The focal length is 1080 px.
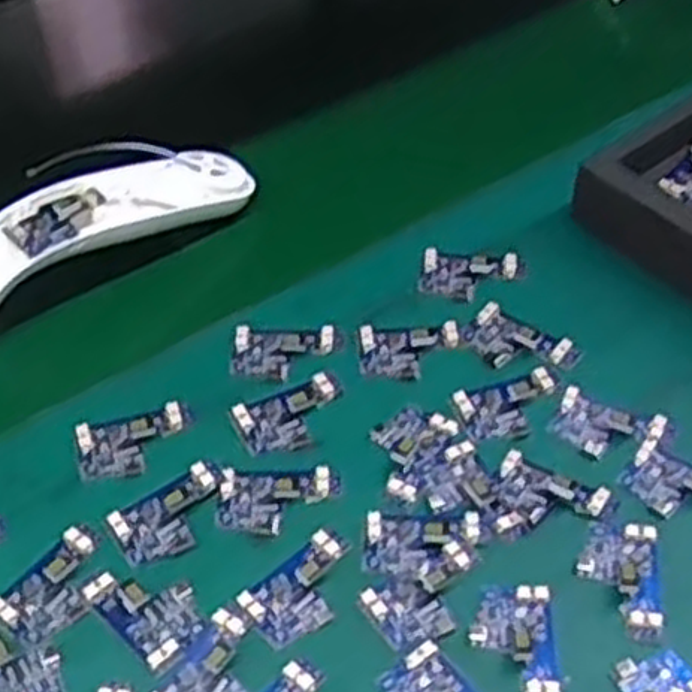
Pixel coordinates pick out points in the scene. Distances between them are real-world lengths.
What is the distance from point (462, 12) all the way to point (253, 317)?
1.555 meters

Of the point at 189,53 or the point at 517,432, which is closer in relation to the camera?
the point at 517,432

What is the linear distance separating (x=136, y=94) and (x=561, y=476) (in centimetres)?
212.9

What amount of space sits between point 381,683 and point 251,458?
0.437 feet

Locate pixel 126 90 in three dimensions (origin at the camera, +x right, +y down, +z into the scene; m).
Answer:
(-0.509, -0.588, 2.543)

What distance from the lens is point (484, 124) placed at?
834 mm

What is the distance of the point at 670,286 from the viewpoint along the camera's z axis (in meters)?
0.602

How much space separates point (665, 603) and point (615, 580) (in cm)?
2.4

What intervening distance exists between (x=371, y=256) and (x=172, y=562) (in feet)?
1.171

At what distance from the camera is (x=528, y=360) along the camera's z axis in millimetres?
574

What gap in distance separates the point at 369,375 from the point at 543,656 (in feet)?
0.587

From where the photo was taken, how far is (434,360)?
57.3 cm

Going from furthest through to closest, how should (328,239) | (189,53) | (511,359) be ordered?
(189,53), (328,239), (511,359)

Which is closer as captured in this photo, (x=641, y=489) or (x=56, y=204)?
(x=641, y=489)

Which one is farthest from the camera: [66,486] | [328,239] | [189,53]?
[189,53]

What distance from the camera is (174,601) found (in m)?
0.470

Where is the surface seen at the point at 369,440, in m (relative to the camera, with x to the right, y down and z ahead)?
(0.012, 0.047, 0.533)

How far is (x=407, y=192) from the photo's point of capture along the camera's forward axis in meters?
0.818

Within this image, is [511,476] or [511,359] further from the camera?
[511,359]

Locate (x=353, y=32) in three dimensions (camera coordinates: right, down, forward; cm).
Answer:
(1.2, -50.3, 178.1)

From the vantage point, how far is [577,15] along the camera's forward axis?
88.4cm

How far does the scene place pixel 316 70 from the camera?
1893mm

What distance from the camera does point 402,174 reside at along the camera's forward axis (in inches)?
32.78
